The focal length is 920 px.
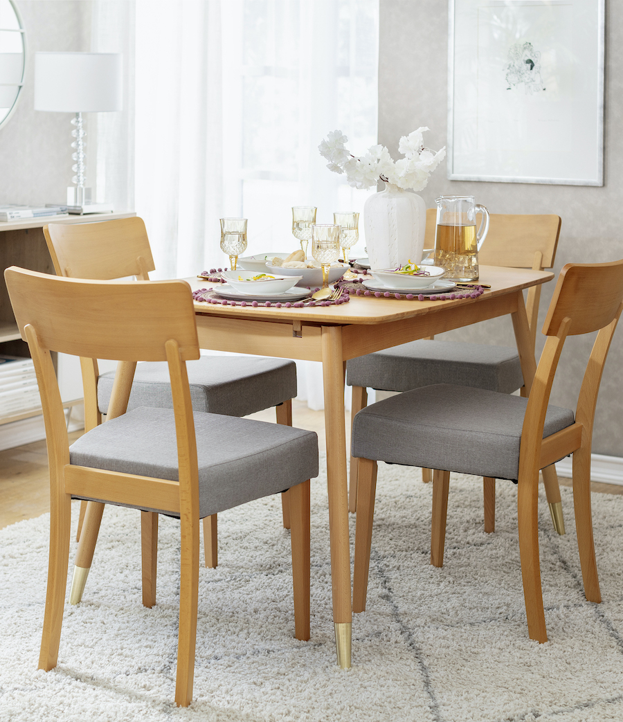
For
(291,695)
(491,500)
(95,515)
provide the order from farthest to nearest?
(491,500), (95,515), (291,695)

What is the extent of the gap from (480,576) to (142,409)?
3.10 ft

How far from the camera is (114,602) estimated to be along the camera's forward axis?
2.15 m

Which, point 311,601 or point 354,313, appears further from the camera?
point 311,601

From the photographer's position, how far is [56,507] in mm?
1766

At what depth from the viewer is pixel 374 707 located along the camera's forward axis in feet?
5.60

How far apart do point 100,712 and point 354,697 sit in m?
0.47

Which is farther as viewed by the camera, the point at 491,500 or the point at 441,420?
the point at 491,500

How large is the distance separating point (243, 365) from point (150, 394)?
10.8 inches

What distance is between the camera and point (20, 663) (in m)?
1.86

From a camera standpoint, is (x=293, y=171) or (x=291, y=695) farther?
(x=293, y=171)

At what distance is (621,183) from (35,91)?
81.1 inches

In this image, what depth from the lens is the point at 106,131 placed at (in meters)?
4.09

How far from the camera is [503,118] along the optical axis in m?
3.11

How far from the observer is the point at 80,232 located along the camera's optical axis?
2393 mm

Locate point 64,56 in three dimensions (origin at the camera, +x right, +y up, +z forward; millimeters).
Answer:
(-868, 1071, 3234)

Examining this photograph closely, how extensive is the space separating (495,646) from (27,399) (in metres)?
1.94

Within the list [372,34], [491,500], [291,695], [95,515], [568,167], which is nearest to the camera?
[291,695]

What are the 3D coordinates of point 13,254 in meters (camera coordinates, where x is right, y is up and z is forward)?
(-1.10, 0.39, 3.41)

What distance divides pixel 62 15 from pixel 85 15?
0.14m

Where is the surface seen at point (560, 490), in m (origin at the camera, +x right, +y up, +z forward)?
(0.81, -0.42, 2.97)

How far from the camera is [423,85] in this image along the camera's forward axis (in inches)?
127

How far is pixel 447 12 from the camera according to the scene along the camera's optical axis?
3.13 m
